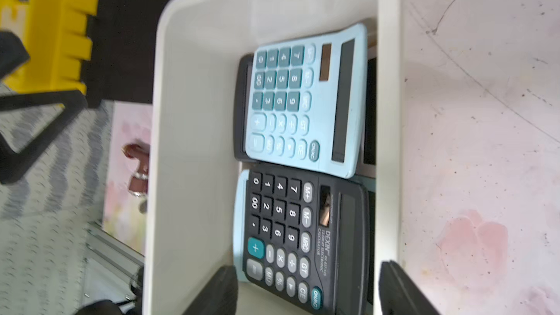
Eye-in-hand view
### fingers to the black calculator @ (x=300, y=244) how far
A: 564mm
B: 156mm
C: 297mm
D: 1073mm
B: 156mm

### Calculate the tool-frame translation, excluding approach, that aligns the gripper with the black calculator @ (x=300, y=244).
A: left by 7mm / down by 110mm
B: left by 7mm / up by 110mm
A: left by 7mm / down by 110mm

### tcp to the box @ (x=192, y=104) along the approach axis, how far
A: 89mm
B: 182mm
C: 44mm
B: 182mm

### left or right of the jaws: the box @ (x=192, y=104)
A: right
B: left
B: left

